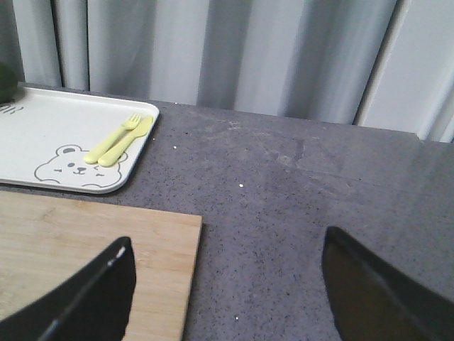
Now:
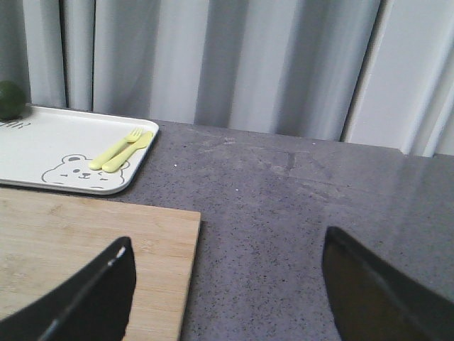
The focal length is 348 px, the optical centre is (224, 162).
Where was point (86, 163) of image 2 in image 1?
[82, 155]
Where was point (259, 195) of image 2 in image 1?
[264, 191]
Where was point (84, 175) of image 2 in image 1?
[79, 170]
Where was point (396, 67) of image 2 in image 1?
[418, 45]
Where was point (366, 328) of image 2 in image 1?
on the gripper
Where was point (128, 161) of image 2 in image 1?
[126, 152]
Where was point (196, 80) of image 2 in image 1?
[198, 58]
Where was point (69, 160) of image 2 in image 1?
[63, 151]
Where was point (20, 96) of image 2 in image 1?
[11, 79]
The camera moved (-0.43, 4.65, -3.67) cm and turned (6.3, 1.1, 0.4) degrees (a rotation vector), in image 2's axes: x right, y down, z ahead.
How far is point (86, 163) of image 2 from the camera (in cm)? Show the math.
Same point in image 1: (82, 155)
Lens distortion: small
Corrected for the turn = (82, 155) rotated by (-6.3, -1.1, -0.4) degrees = (74, 194)
Shift in y = 194 - 163 = 31 px
Pixels from centre = 194 - 162 = 32 px
Depth = (focal length × move down - pixels from centre × move ahead) / shift = (348 × 4.65 - 32 × (-3.67)) / 31 = (1618.2 - (-117.44)) / 31 = 1735.64 / 31 = 56.0 cm
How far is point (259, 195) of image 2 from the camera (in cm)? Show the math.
Same point in image 1: (264, 191)
Lens distortion: small
Corrected for the turn = (264, 191) rotated by (-6.3, -1.1, -0.4) degrees = (258, 230)
Shift in y = 230 - 195 = 35 px
Pixels from centre = 230 - 162 = 68 px
Depth = (focal length × move down - pixels from centre × move ahead) / shift = (348 × 4.65 - 68 × (-3.67)) / 35 = (1618.2 - (-249.56)) / 35 = 1867.76 / 35 = 53.4 cm
